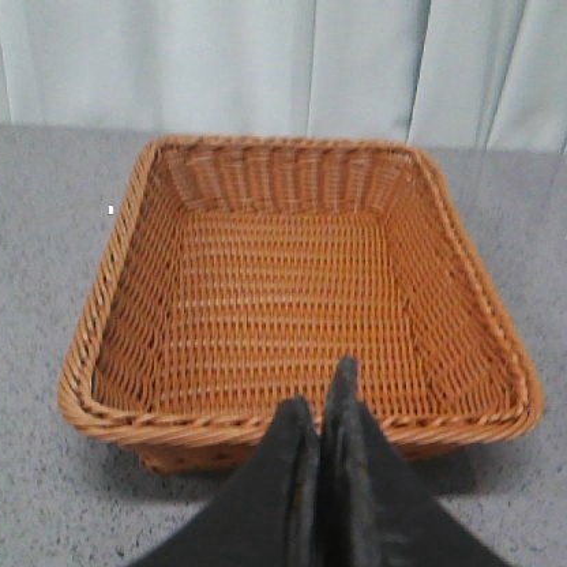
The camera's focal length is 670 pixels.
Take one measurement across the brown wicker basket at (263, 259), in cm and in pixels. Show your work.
True size ≈ 24.4 cm
Edges: (84, 309), (491, 284)
Size in the image = √((491 - 84)² + (309 - 284)²) = 408 px
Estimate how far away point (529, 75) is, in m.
0.732
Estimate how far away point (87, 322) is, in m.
0.360
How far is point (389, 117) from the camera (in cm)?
74.4
